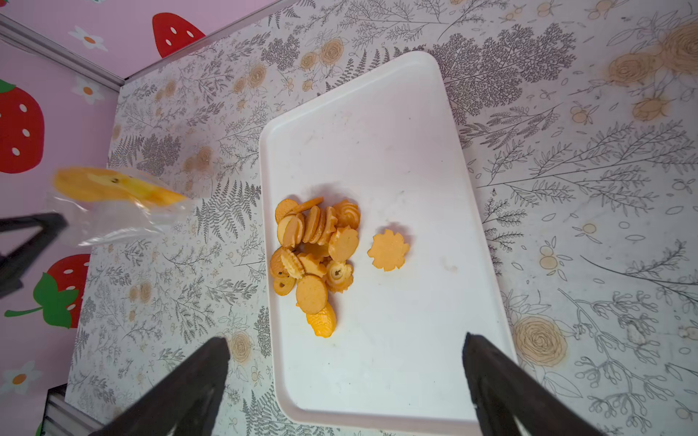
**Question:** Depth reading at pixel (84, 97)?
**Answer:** 606 millimetres

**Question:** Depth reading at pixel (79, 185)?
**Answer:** 250 millimetres

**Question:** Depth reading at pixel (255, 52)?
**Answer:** 443 millimetres

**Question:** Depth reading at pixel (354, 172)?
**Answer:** 321 millimetres

